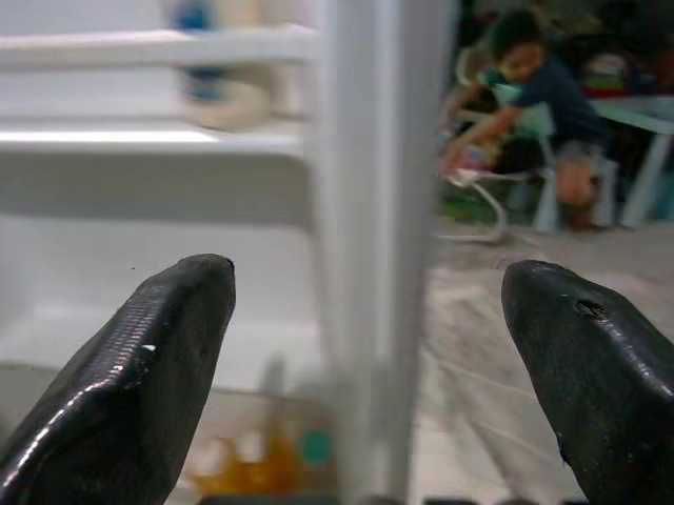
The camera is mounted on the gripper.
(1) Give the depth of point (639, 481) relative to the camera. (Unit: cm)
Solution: 6.2 cm
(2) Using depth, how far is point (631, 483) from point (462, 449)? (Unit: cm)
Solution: 99.8 cm
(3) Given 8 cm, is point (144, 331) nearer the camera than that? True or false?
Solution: true
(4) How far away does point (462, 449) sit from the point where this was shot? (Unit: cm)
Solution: 94.6 cm
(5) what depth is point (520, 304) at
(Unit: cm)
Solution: 9.4 cm
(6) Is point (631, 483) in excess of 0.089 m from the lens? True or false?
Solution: false
